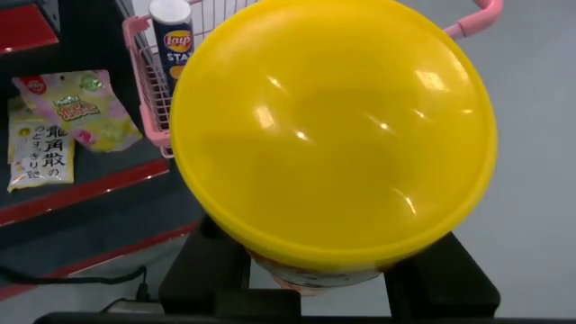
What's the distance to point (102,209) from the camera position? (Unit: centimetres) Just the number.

106.3

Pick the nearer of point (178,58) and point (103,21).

point (178,58)

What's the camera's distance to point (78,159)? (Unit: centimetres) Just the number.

71.2

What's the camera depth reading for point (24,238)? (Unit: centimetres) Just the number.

101.8

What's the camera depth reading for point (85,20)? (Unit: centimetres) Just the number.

66.8

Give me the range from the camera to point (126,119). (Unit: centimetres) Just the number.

66.7

